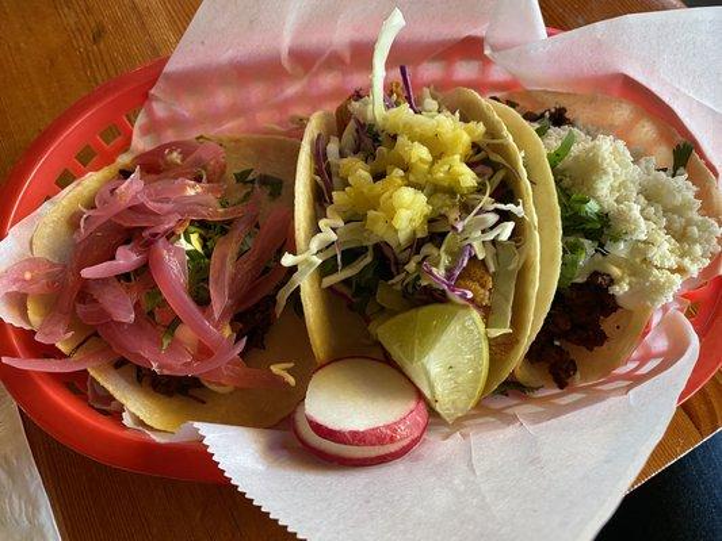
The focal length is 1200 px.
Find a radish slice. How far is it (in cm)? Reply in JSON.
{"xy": [348, 449], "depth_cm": 35.8}
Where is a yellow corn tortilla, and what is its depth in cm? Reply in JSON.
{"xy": [352, 326], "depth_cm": 39.3}
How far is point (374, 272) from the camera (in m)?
0.381
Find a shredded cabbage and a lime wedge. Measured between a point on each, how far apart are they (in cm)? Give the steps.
Shredded cabbage: at (381, 60), depth ~ 37.9 cm
Lime wedge: at (440, 355), depth ~ 36.1 cm
Difference across the image ~ 9.4 cm
Depth difference = 37.9 - 36.1 = 1.8 cm
Total distance = sqrt(difference across the image**2 + depth difference**2) = sqrt(9.4**2 + 1.8**2) = 9.6 cm
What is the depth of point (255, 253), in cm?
39.6
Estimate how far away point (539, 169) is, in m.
0.366
